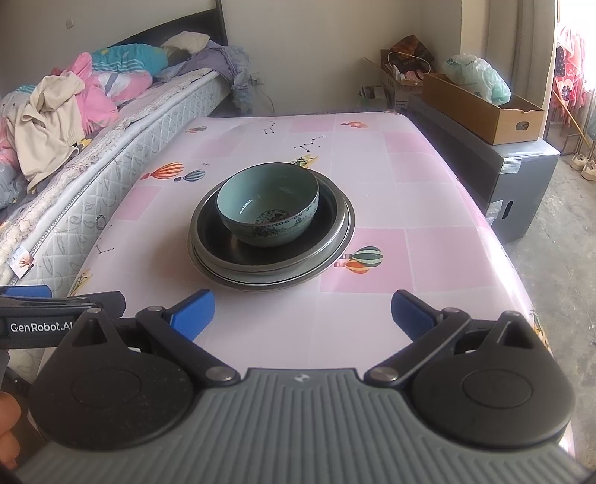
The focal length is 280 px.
**what is distance of pixel (262, 328) to the camera**
25.8 centimetres.

**what is distance of pixel (463, 119) to the camera**
73.1 centimetres.

**what is distance of pixel (403, 311) to the camera**
11.5 centimetres.

**what is distance of pixel (487, 43) to the camera**
93.6 centimetres.

**what is distance of pixel (435, 190) to the camera**
39.1 centimetres.

**what is distance of pixel (420, 14) to the camera**
128.9 centimetres.

**how far away is pixel (463, 119) from pixel (403, 311)**
86.2 centimetres.

**quick q: pixel (469, 101) under 200 centimetres from the cam? True or false?**
True.

